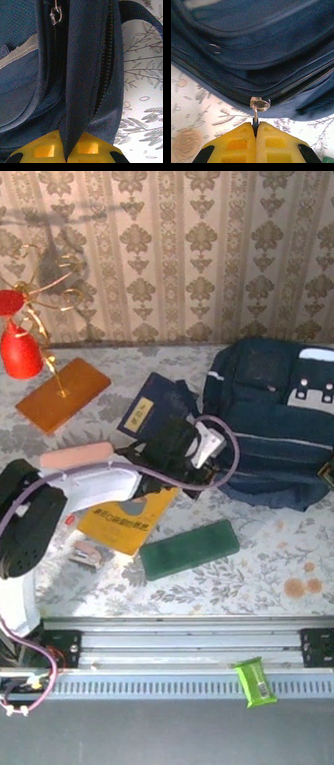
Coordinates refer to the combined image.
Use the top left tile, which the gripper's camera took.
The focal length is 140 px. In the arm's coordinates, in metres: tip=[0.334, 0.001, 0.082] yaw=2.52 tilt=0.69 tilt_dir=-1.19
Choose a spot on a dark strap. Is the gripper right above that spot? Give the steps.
Dark strap: pixel (148, 20)
Going straight down, the gripper lands at: (87, 121)
Gap right in the image ≈ 0.042 m
Gap up in the image ≈ 0.087 m
Image right, in the arm's axes = (cos(yaw), sin(yaw)) = (cos(2.52), sin(2.52)) = (-0.813, 0.582)
Image up, in the arm's axes = (-sin(yaw), cos(yaw)) = (-0.582, -0.813)
Move = gap right × image right + gap up × image up = 0.042 × (-0.813, 0.582) + 0.087 × (-0.582, -0.813) = (-0.085, -0.046) m
Target = tip + move = (0.334, 0.001) + (-0.085, -0.046) = (0.249, -0.045) m
Length of the move = √((-0.085)² + (-0.046)²) = 0.097 m
Lined up (within 0.02 m)? 0.097 ≥ 0.02, so no
